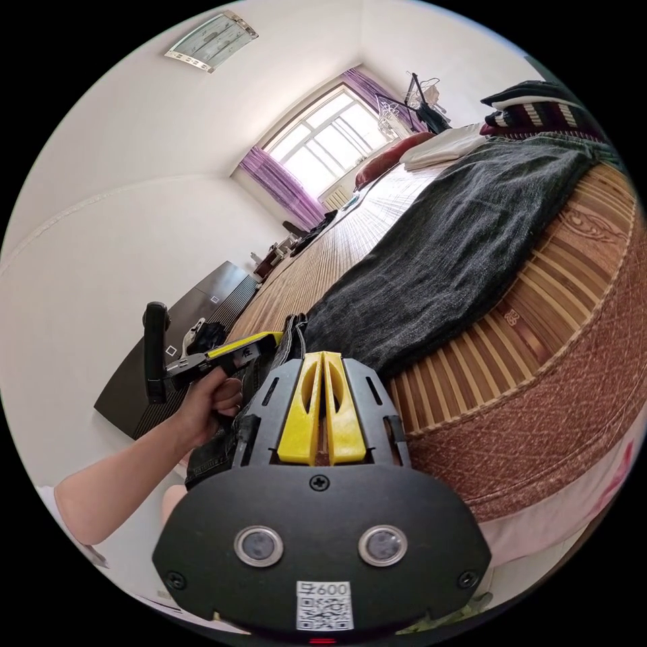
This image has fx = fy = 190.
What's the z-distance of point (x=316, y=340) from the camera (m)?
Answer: 0.341
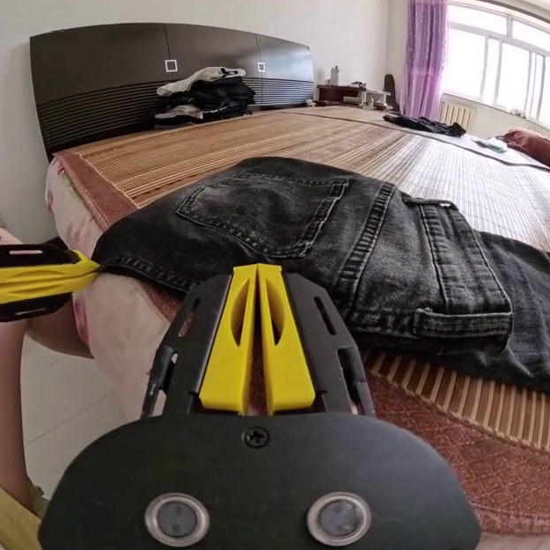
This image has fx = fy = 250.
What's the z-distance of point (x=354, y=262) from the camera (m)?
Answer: 0.269
